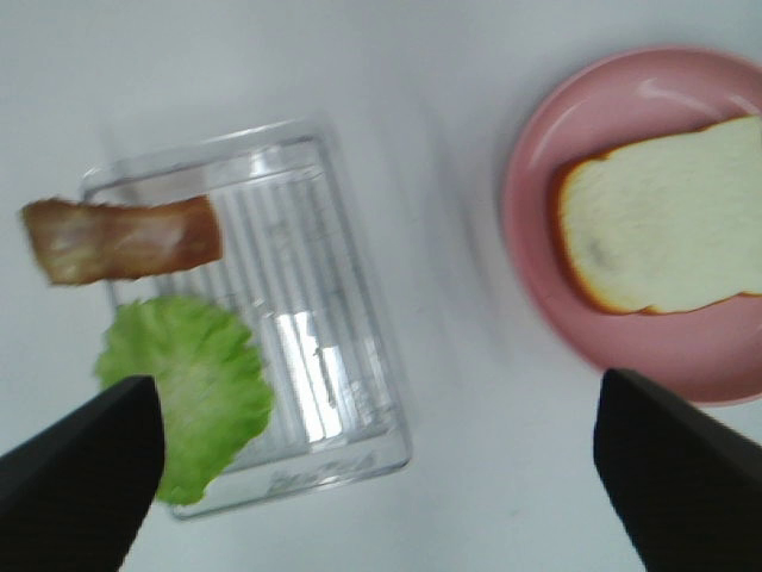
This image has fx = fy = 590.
<question>How would the fingertips need to move, in m along the camera axes x forward, y right, z up, to reach the white toy bread slice? Give x, y, z.</question>
<answer>(0.208, 0.156, 0.057)</answer>
